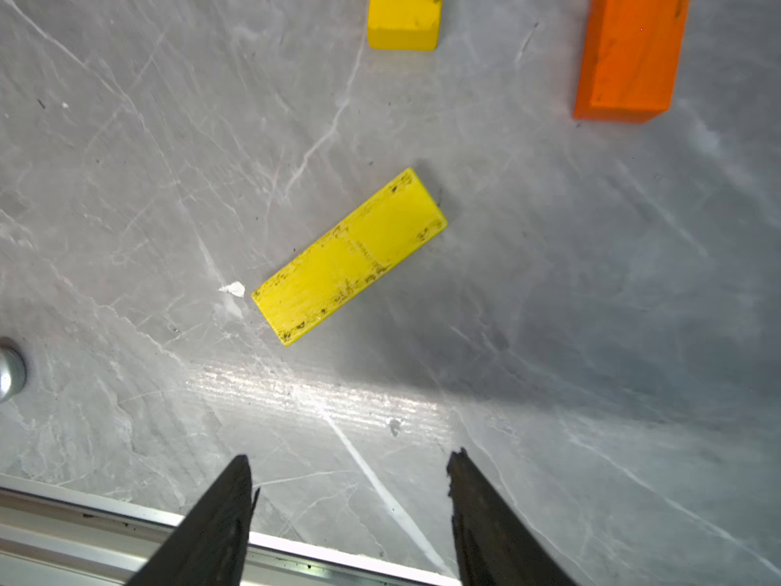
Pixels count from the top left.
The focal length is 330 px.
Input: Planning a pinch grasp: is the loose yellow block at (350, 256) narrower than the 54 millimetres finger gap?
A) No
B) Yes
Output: B)
